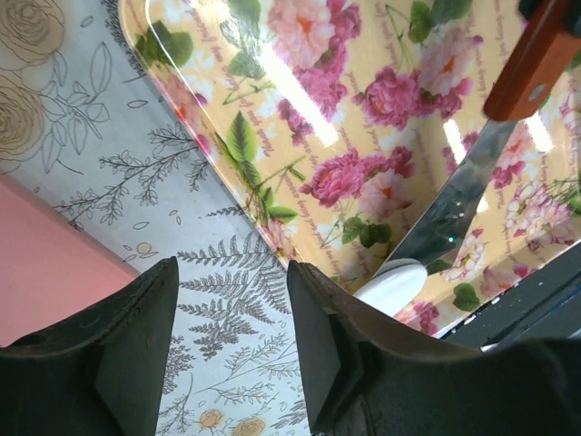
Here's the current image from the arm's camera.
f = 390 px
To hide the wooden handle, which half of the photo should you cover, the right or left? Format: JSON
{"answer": "right"}

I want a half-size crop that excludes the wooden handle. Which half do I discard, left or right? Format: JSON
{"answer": "right"}

